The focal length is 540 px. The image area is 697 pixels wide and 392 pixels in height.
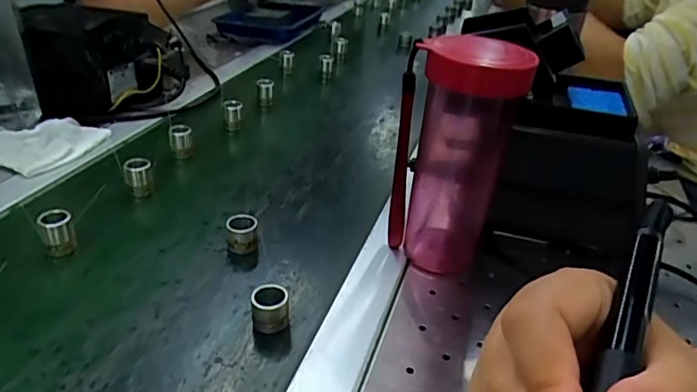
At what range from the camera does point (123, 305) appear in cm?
37.2

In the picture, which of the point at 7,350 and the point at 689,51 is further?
the point at 689,51

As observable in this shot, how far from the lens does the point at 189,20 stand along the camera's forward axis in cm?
135.3

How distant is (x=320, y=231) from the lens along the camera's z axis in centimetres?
46.2

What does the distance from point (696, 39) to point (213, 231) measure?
57.6cm

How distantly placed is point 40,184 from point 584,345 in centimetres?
50.1

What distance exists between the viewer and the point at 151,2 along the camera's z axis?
1.016 m

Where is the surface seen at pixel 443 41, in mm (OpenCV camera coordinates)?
(63, -103, 359)

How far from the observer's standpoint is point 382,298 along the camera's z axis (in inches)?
14.96

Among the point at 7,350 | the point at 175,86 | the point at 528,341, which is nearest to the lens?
the point at 528,341

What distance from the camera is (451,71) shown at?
0.320 m

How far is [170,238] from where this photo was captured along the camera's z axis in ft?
1.469

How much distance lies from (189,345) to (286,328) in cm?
6.4

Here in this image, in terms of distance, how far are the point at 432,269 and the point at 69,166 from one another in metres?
0.382

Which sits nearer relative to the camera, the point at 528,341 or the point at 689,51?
the point at 528,341

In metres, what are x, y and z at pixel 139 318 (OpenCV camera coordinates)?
(-0.141, 0.082, 0.363)

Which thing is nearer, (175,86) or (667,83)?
(667,83)

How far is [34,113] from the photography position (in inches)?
23.75

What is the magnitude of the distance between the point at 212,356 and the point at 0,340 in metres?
0.140

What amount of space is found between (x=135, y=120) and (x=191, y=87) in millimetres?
160

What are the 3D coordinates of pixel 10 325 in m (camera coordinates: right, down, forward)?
(-0.225, 0.086, 0.359)

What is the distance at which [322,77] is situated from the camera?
3.006ft

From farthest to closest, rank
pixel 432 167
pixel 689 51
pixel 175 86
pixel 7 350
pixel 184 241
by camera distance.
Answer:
pixel 175 86
pixel 689 51
pixel 432 167
pixel 184 241
pixel 7 350
